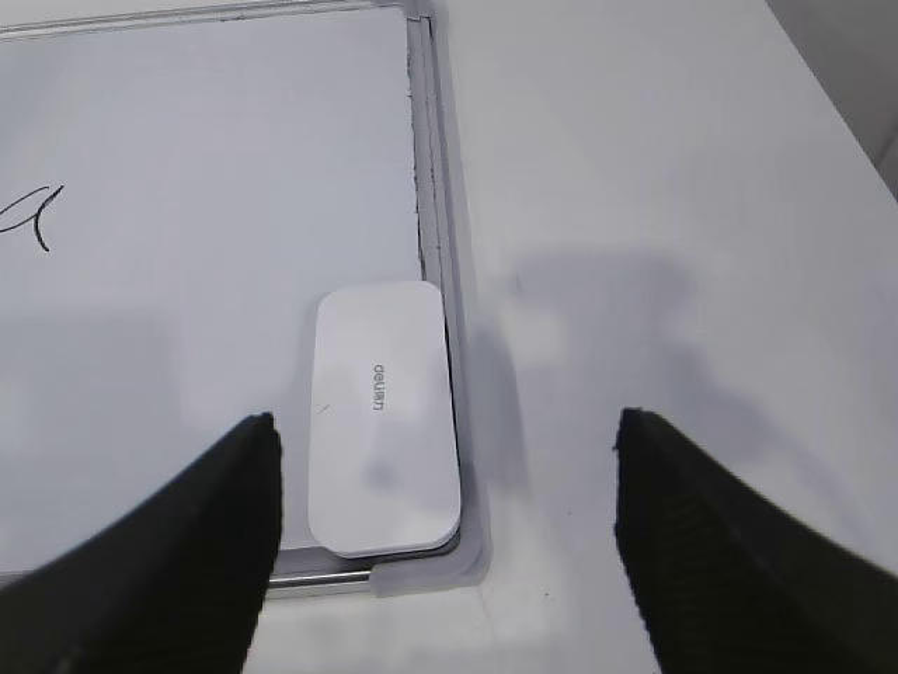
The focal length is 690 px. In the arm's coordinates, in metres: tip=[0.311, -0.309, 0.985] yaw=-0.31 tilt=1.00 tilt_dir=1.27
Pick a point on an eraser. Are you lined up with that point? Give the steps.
Eraser: pixel (386, 416)
Spot straight below the gripper: (442, 627)
Gap right in the picture ~ -0.023 m
Gap up in the picture ~ 0.076 m
Picture right, in the arm's axes = (cos(yaw), sin(yaw)) = (cos(-0.31), sin(-0.31)) = (0.952, -0.305)
Picture up, in the arm's axes = (-sin(yaw), cos(yaw)) = (0.305, 0.952)
Move = gap right * picture right + gap up * picture up = -0.023 * (0.952, -0.305) + 0.076 * (0.305, 0.952) = (0.001, 0.079) m
Goal = tip + move = (0.311, -0.309) + (0.001, 0.079) = (0.312, -0.230) m
Distance to move = sqrt(0.001**2 + 0.079**2) = 0.079 m
Lined up (within 0.02 m)? 0.079 >= 0.02, so no
